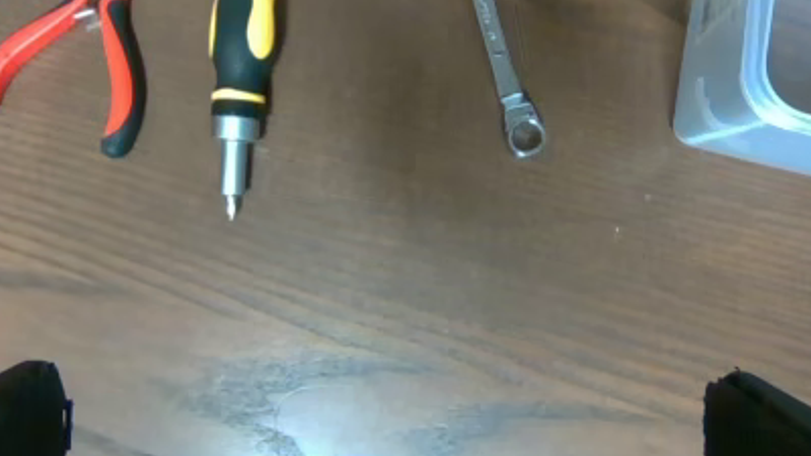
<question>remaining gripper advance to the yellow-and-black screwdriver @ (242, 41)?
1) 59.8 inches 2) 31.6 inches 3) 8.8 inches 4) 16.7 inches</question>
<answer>3</answer>
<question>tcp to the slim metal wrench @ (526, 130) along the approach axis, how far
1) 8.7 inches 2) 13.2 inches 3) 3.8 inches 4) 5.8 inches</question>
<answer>1</answer>
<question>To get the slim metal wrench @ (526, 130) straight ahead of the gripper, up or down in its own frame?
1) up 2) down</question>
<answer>2</answer>
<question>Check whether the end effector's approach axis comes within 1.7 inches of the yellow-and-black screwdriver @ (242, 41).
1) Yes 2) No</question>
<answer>2</answer>
